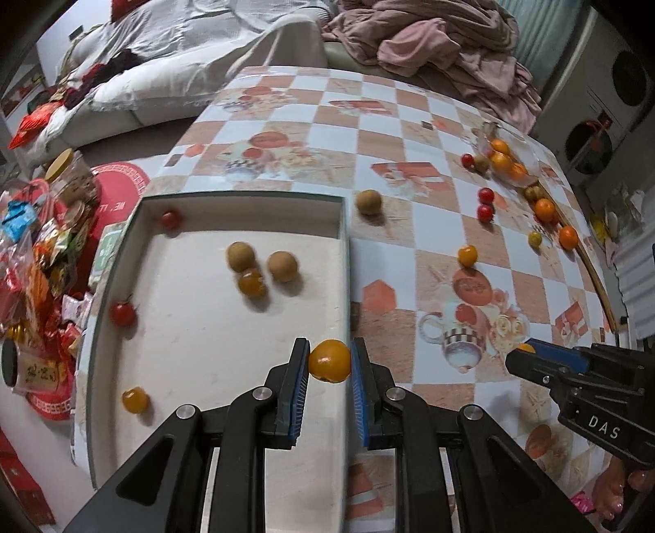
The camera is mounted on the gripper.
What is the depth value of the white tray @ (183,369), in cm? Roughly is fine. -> It's 17 centimetres away.
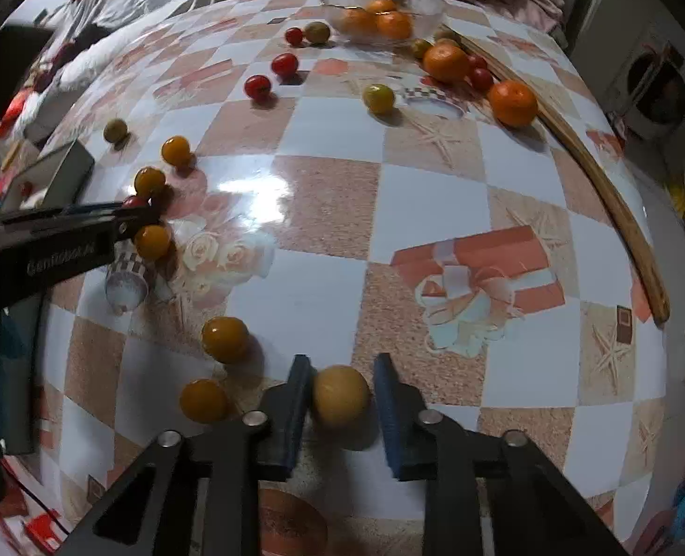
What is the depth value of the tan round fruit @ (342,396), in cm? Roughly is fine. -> It's 10 centimetres away.
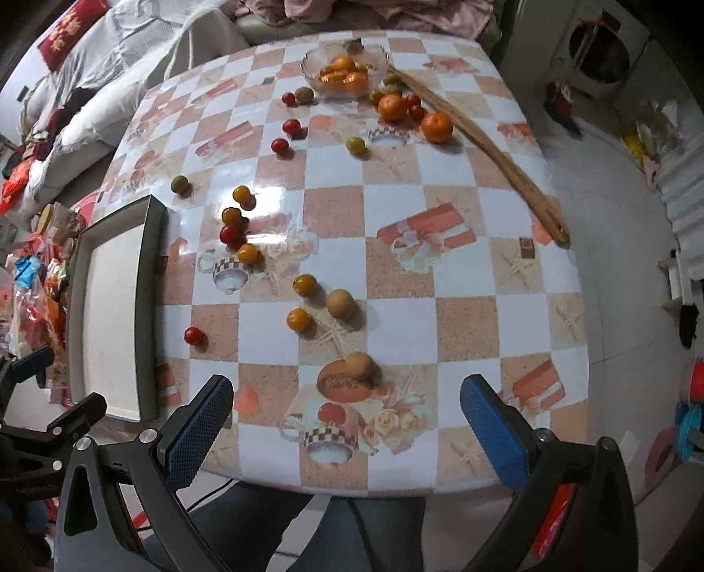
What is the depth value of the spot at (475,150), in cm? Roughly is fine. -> It's 28 centimetres away.
